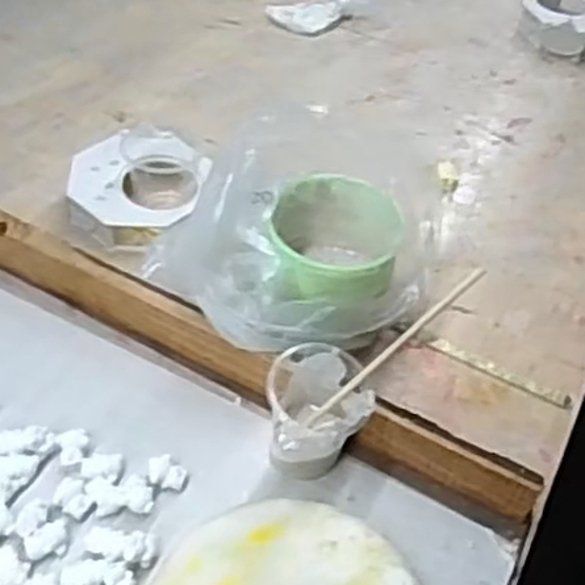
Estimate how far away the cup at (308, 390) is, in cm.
55.5
